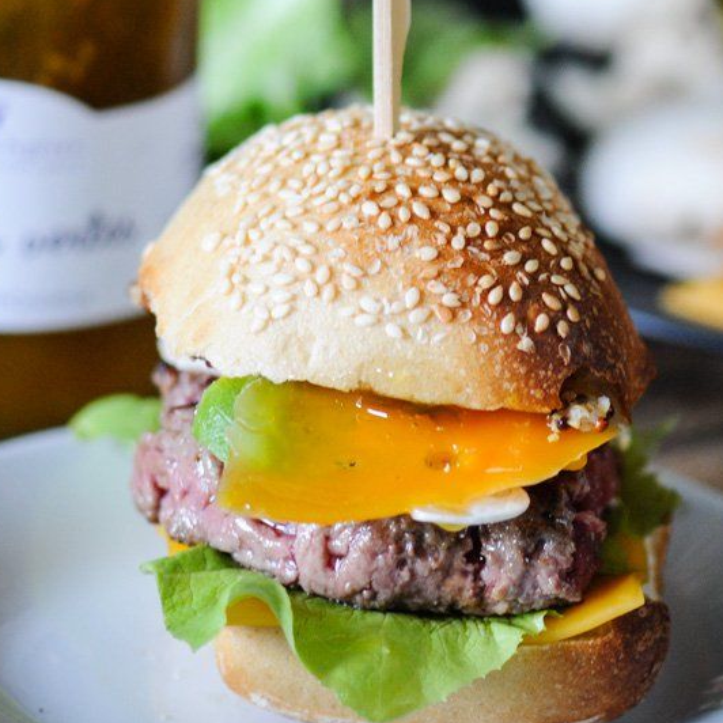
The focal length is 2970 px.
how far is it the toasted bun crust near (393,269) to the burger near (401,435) Around 2.7 cm
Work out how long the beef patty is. Around 7.8 cm
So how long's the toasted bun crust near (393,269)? Around 7.8 cm
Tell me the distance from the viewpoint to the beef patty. Around 48.7 cm
